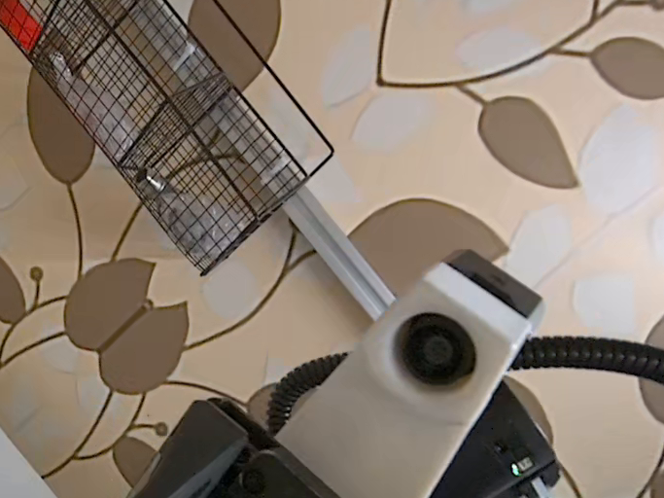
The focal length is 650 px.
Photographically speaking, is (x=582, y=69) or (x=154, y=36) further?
(x=582, y=69)

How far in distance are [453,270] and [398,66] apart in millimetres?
541

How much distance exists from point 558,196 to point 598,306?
10.8 cm

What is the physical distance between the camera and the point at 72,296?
0.725 metres

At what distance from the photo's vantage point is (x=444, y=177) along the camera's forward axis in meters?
0.725

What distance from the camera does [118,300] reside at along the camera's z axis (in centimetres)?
72.7

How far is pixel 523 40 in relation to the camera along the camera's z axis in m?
0.720

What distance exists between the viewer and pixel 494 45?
0.720 meters

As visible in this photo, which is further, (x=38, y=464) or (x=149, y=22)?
(x=38, y=464)

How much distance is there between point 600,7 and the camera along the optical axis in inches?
28.38

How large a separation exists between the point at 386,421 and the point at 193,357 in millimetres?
559

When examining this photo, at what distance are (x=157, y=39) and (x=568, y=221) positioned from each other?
43.3 cm

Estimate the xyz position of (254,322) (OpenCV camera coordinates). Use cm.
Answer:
(-8.9, 7.7, 73.4)

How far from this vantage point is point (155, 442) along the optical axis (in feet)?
2.426

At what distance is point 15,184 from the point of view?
2.340 feet

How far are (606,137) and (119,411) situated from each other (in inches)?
21.90

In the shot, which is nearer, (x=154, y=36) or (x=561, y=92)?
(x=154, y=36)

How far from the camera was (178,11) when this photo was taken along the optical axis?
69.4 cm

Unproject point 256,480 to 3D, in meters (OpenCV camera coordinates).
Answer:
(-0.024, 0.069, 0.203)

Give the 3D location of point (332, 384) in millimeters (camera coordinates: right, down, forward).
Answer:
(-1, 41, 216)

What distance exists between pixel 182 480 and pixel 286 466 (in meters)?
0.042
